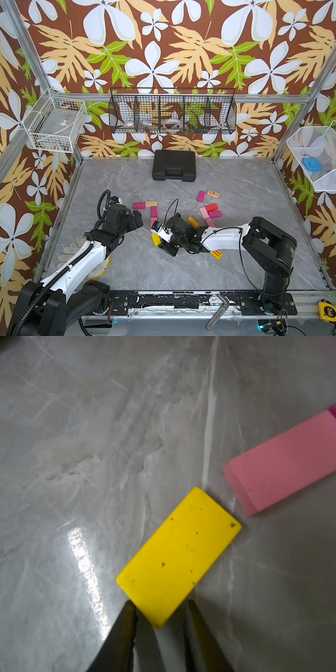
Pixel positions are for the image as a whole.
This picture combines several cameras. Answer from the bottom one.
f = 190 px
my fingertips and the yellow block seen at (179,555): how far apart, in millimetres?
28 mm

